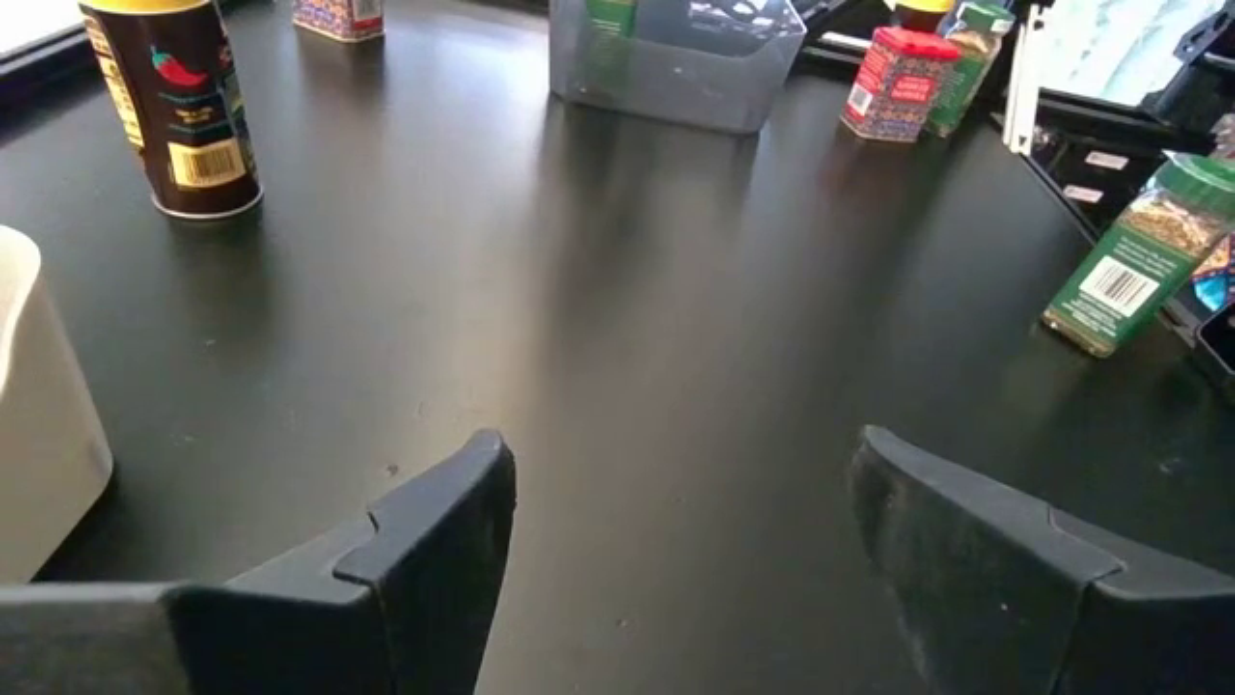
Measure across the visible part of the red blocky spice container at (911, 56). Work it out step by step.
True size ≈ 8.0 cm
Opposite edges: (859, 70), (932, 100)
Size in the image = √((932 − 859)² + (100 − 70)²) = 79 px
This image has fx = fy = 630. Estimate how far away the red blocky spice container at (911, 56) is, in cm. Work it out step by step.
Depth = focal length × true size ÷ size in the image = 630 × 8.0 ÷ 79 = 63.8 cm
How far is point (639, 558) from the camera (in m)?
0.251
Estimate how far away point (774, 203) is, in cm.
50.3
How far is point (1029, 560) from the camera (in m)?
0.065
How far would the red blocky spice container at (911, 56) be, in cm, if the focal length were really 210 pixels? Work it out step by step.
Depth = focal length × true size ÷ size in the image = 210 × 8.0 ÷ 79 = 21.3 cm
